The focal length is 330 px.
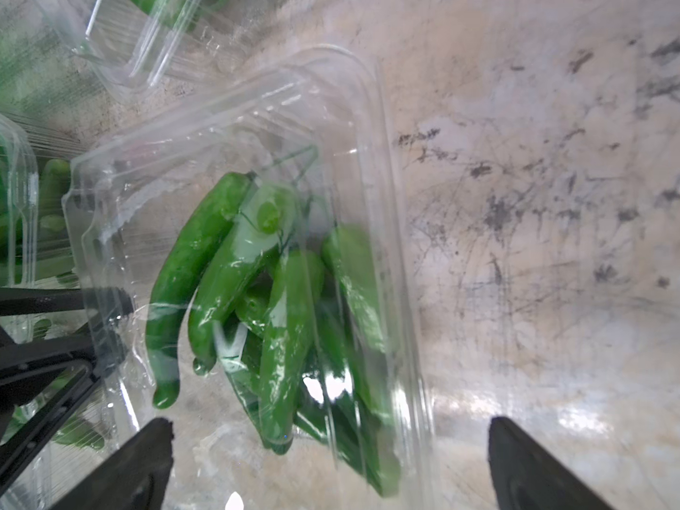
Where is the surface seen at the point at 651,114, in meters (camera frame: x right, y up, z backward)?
(0.100, 0.042, -0.109)

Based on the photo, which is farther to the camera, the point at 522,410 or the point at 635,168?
the point at 522,410

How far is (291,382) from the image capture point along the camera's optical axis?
5.01 inches

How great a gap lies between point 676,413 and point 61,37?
38.7 centimetres

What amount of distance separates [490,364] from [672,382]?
5.6 cm

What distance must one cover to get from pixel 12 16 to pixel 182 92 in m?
0.196

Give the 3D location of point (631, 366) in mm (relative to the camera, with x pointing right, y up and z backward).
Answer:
(104, -37, -121)

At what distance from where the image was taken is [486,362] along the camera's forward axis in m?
0.140

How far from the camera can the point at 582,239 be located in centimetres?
12.1

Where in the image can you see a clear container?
(378,128)

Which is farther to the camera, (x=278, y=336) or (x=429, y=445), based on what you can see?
(x=429, y=445)

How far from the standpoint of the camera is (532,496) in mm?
80

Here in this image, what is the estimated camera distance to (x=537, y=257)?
5.01 inches

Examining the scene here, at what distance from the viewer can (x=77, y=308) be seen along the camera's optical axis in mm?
168

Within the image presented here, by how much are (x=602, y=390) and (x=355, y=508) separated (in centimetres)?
13.3

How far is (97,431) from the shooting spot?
0.279 meters

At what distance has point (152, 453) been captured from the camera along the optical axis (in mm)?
84

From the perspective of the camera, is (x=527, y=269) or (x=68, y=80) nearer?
(x=527, y=269)
